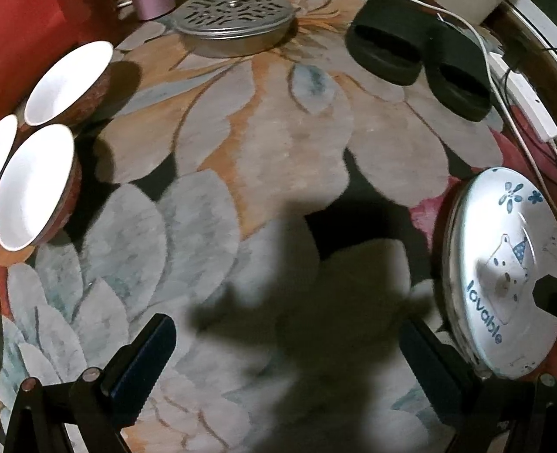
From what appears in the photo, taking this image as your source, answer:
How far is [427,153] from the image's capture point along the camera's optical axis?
0.742 feet

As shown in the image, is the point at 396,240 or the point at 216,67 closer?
the point at 396,240

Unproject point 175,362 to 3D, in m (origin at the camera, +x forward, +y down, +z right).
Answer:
(0.165, 0.096, -0.075)

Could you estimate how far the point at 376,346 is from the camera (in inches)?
6.89

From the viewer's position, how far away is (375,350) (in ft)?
0.57

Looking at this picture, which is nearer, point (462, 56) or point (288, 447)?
point (288, 447)

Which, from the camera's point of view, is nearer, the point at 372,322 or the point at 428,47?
the point at 372,322

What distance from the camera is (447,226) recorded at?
0.18m

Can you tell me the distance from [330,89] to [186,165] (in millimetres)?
156

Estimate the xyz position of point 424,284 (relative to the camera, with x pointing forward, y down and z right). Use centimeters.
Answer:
(19.0, 4.6, 11.8)

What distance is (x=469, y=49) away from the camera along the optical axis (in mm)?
227

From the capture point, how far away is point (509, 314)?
0.17 m

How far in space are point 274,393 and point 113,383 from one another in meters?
0.13

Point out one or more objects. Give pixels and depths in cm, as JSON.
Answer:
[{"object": "flowery rug", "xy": [247, 159], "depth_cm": 21.0}]

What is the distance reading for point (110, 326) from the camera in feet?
0.55

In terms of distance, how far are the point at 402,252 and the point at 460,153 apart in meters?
0.14

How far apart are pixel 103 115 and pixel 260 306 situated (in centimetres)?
24.5

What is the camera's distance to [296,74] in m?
0.24
